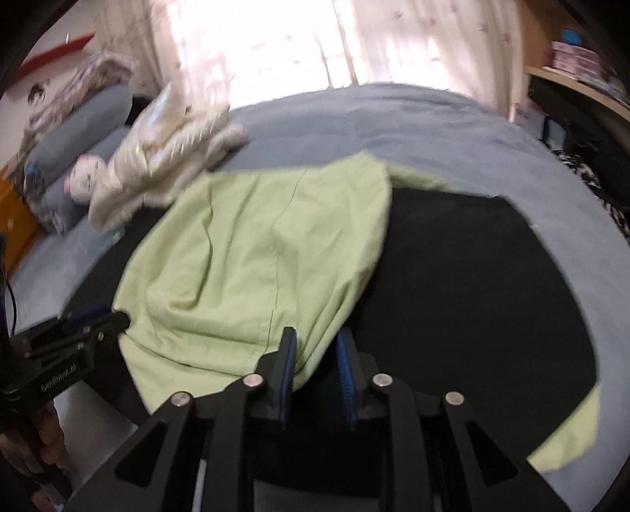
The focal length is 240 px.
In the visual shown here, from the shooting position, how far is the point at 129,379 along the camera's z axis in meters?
0.12

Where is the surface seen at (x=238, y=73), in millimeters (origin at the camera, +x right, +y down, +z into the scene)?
(-404, -1026, 884)

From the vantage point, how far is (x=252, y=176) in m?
0.27

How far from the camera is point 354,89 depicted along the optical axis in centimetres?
75.9

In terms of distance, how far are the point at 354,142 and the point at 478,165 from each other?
8.58 inches

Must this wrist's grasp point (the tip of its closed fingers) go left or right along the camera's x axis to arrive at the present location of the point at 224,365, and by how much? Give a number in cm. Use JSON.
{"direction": "left", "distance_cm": 5.6}

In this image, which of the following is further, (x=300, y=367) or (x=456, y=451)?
(x=300, y=367)

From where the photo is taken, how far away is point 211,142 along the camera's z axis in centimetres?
37.2

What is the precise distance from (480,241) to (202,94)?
4.772 ft

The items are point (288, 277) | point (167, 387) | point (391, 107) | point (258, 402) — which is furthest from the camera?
point (391, 107)

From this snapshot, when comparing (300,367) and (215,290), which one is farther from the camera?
(215,290)

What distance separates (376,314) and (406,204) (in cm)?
12.7

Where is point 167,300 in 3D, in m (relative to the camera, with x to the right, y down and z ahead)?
(-0.106, 0.021, 0.149)

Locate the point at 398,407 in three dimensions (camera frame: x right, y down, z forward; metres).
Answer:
(0.025, 0.041, 0.061)

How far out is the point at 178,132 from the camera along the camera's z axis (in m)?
0.34

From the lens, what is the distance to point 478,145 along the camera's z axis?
33.6 centimetres

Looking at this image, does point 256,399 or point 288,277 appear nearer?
point 256,399

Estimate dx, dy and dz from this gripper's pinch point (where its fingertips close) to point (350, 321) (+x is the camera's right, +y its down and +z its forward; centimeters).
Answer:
(2.1, -0.4, 2.0)

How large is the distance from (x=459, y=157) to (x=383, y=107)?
1.106ft

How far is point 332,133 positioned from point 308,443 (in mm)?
493

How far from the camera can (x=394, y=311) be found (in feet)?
0.49

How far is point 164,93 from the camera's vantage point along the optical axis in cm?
30.5

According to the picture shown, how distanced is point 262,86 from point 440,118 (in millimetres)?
967

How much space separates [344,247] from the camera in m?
0.17

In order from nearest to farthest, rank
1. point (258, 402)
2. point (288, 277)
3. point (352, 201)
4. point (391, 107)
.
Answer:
1. point (258, 402)
2. point (288, 277)
3. point (352, 201)
4. point (391, 107)

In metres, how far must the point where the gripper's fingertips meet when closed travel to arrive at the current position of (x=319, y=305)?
0.02

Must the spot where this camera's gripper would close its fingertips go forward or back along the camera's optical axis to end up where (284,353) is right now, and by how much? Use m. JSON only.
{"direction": "back", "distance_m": 0.034}
